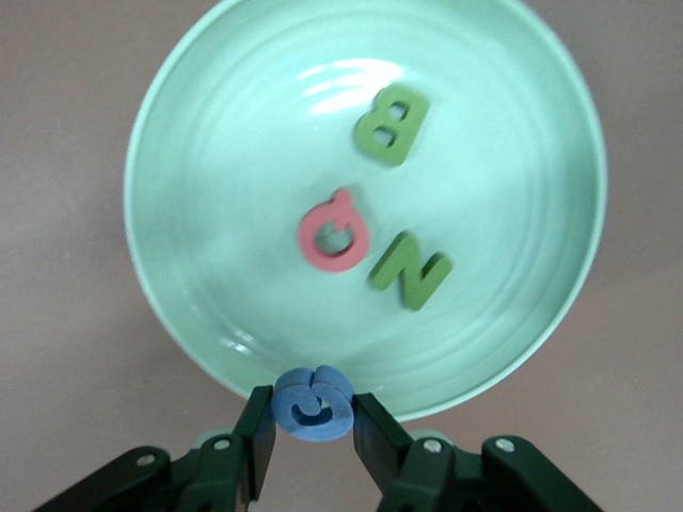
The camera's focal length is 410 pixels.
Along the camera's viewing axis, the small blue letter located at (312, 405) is 14.6 cm out.
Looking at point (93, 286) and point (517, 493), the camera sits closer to point (517, 493).
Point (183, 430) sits 23.5 cm from the camera.
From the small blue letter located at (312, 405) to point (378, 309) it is 7.3 cm.
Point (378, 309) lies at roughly 20.8 cm from the camera.
